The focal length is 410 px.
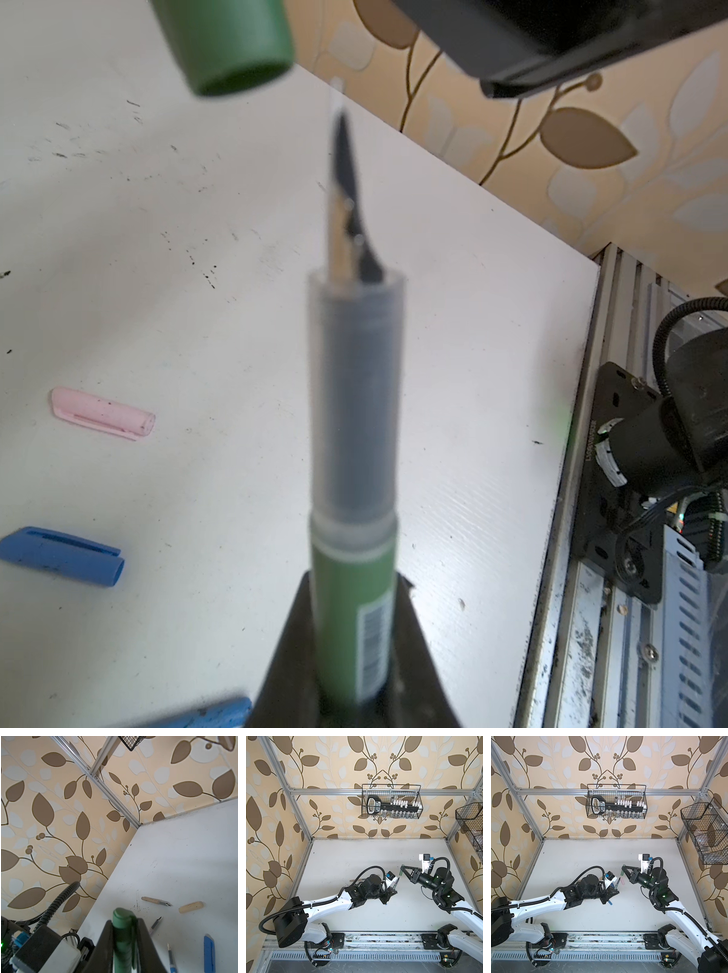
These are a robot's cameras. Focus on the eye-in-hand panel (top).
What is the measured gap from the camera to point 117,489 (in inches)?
9.16

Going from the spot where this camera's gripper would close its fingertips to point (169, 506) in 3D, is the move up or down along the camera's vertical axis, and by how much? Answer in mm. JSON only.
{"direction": "down", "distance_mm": 28}

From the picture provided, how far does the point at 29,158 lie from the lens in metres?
0.322

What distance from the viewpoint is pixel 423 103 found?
0.550 metres

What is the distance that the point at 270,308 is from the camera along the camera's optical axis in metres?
0.326

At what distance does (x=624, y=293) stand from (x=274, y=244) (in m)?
0.422

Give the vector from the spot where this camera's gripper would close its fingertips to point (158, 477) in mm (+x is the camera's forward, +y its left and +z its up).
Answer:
(148, 121, -13)

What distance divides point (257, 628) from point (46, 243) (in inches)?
11.33

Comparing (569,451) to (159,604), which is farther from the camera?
(569,451)

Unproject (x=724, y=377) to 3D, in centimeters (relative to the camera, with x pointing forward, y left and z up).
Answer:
(26.6, -23.0, -0.8)

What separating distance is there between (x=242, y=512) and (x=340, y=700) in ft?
0.665

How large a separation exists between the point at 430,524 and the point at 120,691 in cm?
19.2

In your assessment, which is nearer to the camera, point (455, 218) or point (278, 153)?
point (278, 153)

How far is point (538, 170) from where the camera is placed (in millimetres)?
540

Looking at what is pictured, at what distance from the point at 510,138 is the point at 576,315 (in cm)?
24.1

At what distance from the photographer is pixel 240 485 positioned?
0.840 feet

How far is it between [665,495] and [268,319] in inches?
13.16

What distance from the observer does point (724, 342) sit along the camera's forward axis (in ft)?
0.896

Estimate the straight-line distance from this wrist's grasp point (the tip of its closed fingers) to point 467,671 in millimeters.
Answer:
207

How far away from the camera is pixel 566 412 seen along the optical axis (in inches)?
14.84

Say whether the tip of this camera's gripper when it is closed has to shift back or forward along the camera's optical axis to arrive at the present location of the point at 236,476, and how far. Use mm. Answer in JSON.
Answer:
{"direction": "forward", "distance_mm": 163}

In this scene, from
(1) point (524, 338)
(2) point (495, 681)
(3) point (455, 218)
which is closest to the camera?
(2) point (495, 681)

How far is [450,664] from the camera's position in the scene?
24.6cm

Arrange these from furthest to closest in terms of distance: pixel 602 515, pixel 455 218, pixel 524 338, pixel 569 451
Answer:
1. pixel 455 218
2. pixel 524 338
3. pixel 569 451
4. pixel 602 515

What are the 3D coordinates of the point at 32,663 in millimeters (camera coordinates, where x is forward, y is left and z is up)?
(187, 157, -132)

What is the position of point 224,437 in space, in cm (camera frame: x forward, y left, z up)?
(26.6, 9.3, -4.5)

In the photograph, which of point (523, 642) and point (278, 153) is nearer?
point (523, 642)
